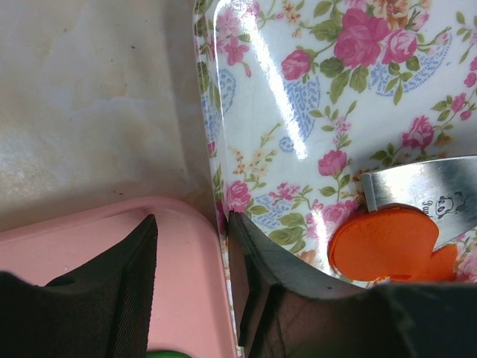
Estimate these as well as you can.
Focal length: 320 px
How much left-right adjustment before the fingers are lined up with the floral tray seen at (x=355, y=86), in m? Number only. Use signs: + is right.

+0.073

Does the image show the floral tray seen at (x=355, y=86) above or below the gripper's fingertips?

above

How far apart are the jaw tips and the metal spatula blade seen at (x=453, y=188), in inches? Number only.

5.9

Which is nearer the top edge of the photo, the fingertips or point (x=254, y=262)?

the fingertips

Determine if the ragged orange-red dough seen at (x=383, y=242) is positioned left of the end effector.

no

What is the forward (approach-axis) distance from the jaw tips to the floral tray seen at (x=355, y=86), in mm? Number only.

47

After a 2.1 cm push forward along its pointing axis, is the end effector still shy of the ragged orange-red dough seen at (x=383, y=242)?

no

